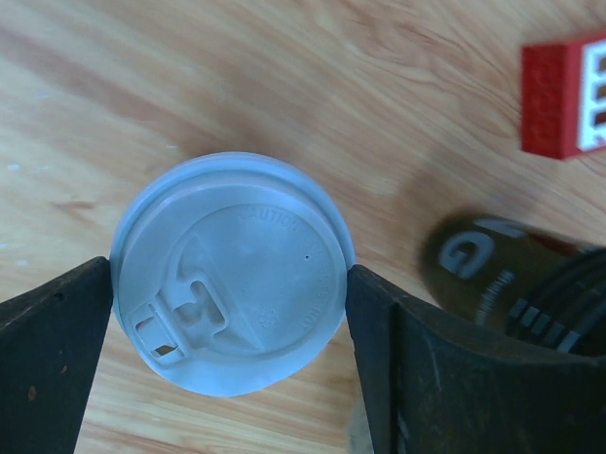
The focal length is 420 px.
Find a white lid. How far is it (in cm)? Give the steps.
Pixel: (232, 253)
Opposite edges: (130, 340), (333, 203)
Size in the image = √((333 − 130)² + (340 − 203)²) = 245 px
Physical size ≈ 8.2 cm
Distance = focal length × physical size ÷ size in the image = 420 × 8.2 ÷ 245 = 14.1 cm
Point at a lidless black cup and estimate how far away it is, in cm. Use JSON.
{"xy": [556, 290], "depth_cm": 17.0}
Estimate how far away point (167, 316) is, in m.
0.137
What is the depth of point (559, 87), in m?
0.221
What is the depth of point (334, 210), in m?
0.142
